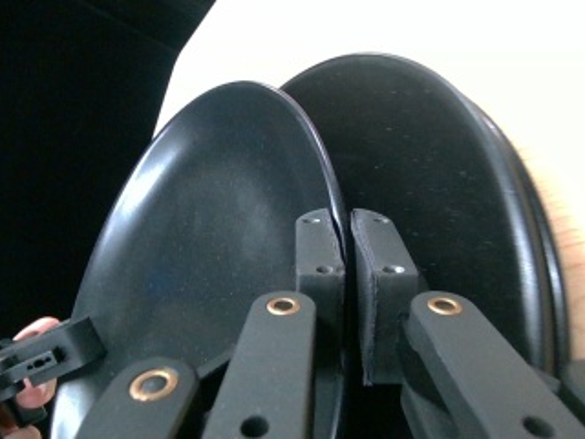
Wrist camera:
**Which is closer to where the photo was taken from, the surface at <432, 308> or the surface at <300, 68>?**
The surface at <432, 308>

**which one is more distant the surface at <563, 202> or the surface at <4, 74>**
The surface at <4, 74>

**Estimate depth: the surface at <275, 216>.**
15.9 centimetres

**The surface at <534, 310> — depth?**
8.8 centimetres

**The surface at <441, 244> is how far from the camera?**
10.7 centimetres

